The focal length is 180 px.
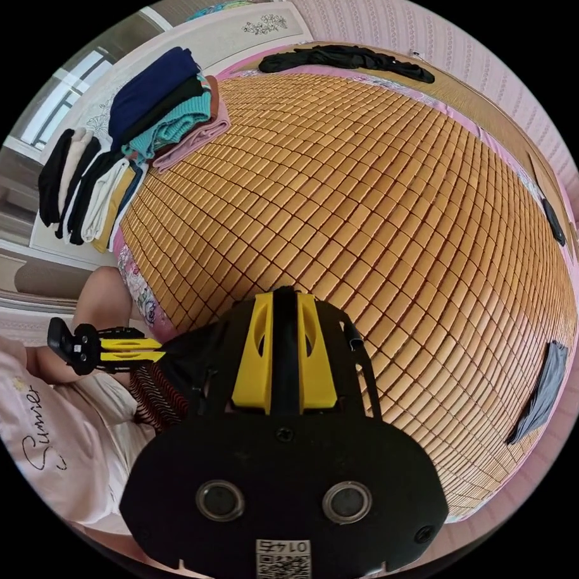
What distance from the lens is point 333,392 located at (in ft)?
0.196

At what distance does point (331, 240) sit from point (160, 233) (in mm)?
334

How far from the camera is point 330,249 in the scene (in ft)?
0.737

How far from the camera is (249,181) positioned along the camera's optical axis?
0.271 meters

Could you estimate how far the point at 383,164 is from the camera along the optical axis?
0.222 m

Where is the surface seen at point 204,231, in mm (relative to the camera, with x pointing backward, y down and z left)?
(-271, -98, 144)

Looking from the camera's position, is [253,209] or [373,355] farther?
[253,209]

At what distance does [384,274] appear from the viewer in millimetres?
204

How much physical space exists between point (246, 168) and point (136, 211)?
0.348 m

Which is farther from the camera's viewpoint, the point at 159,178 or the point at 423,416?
the point at 159,178

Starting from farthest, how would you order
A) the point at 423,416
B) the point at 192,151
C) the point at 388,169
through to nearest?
the point at 192,151
the point at 388,169
the point at 423,416

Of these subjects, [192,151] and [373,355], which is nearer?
[373,355]

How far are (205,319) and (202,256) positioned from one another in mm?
101

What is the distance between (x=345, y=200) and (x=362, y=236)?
6.1cm

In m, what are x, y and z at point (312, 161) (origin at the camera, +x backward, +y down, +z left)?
(-0.250, -0.213, -0.040)

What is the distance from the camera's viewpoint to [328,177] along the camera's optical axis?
0.798ft

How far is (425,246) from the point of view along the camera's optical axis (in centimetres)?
19.7

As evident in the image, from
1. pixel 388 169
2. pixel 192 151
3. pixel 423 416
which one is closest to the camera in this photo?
pixel 423 416

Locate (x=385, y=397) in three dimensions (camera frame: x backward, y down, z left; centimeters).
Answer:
(-17.6, 13.1, -11.9)

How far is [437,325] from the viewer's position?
0.174m

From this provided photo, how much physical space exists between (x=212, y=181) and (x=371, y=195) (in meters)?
0.282

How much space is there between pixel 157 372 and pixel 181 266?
35.6 centimetres

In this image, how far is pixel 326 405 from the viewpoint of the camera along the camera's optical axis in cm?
5.6
